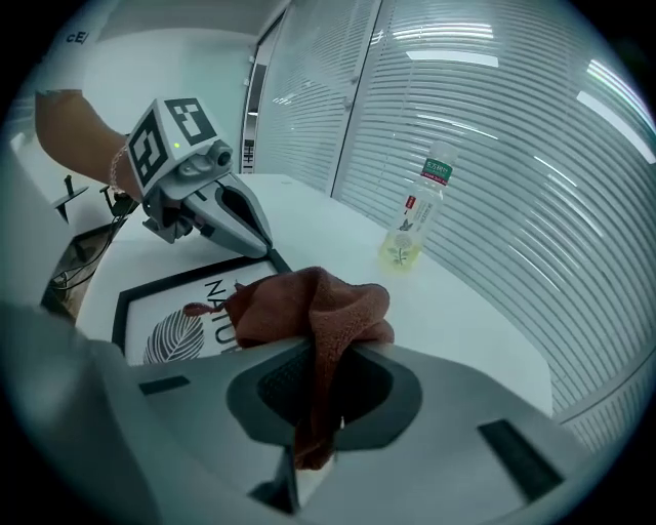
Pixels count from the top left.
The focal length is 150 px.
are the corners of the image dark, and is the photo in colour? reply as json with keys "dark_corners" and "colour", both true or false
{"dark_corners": true, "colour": true}
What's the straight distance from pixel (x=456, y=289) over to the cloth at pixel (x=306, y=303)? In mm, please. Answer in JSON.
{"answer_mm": 285}
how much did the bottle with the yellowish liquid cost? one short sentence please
i can't tell its price from a photo.
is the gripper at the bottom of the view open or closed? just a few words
closed on the brown cloth
